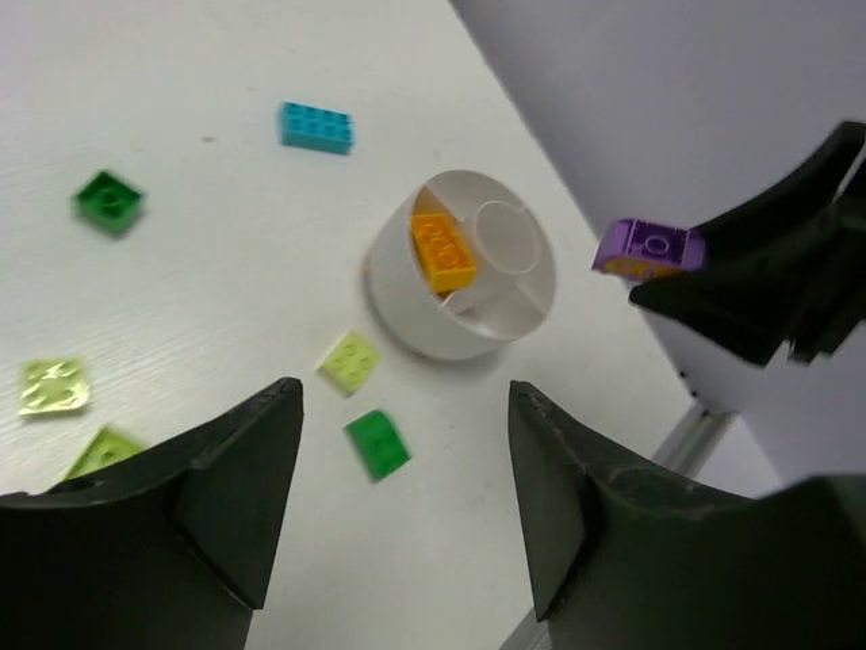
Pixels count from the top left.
The real width of the green lego @ [374, 434] is roughly 0.034 m.
Based on the photo, the length of the purple brick is estimated at 0.057 m.
Looking at the purple brick and the orange lego @ [447, 260], what sits nearer the lens is the purple brick.
The physical length of the orange lego @ [447, 260] comes to roughly 0.064 m.
The z-distance from the camera to the green lego @ [374, 434] is 0.411 m.
